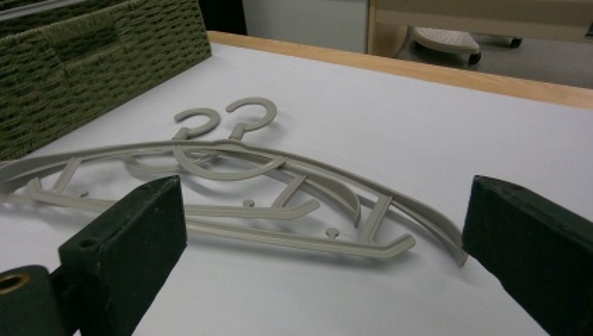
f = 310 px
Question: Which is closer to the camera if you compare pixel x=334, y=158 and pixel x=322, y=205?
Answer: pixel x=322, y=205

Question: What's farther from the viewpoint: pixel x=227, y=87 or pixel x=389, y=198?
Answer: pixel x=227, y=87

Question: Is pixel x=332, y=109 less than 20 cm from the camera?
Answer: no

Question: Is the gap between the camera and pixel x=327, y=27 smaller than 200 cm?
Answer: yes

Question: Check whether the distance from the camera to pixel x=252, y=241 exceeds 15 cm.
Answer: yes

